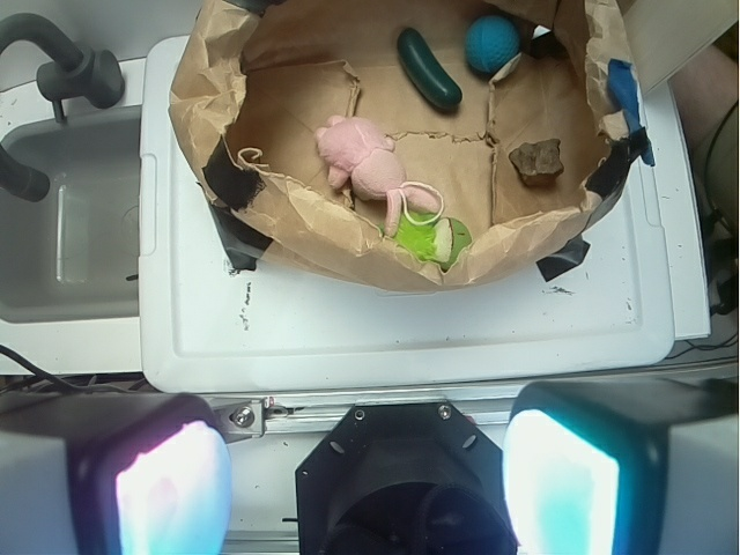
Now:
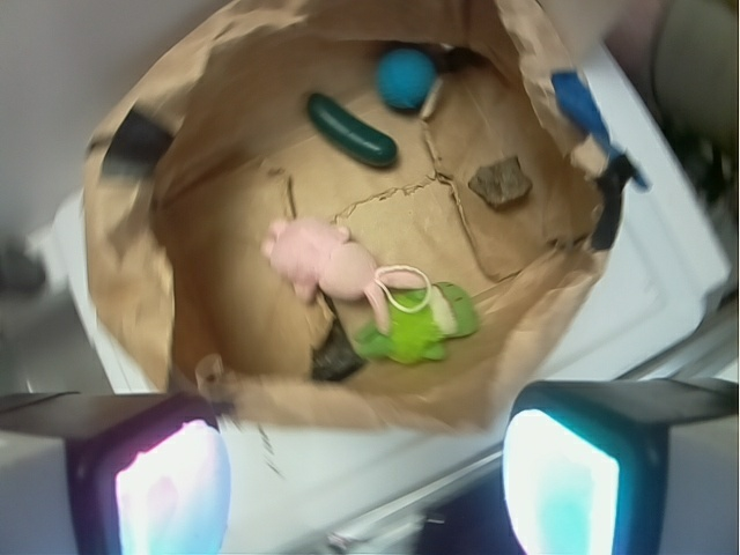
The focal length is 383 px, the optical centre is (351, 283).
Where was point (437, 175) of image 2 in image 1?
[486, 135]
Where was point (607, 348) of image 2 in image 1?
[573, 340]
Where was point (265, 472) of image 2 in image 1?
[237, 322]
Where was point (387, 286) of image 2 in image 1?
[407, 198]
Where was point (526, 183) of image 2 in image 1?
[559, 165]
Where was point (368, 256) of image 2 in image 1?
[401, 168]
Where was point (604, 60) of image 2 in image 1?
[667, 101]
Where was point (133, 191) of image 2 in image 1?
[242, 18]
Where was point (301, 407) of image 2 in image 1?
[307, 213]
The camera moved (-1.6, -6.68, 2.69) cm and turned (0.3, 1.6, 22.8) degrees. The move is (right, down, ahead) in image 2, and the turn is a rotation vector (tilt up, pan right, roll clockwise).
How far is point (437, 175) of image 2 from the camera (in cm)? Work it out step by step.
Match in image 1: (486, 135)
Lens distortion: small
With the camera's turn undone = (486, 135) rotated by (-0.3, -1.6, -22.8) degrees = (407, 100)
Disparity in y = 100 - 175 = -75 px
Pixels from centre = 100 - 283 = -183 px
Depth = (focal length × move down - pixels from centre × move ahead) / disparity = (383 × (-6.68) - (-183) × 2.69) / (-75) = (-2558.44 - (-492.27)) / (-75) = -2066.17 / (-75) = 27.5 cm
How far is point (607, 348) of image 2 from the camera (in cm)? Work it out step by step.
Match in image 1: (573, 340)
Lens distortion: too large to triangulate
Estimated depth ≈ 25.5 cm
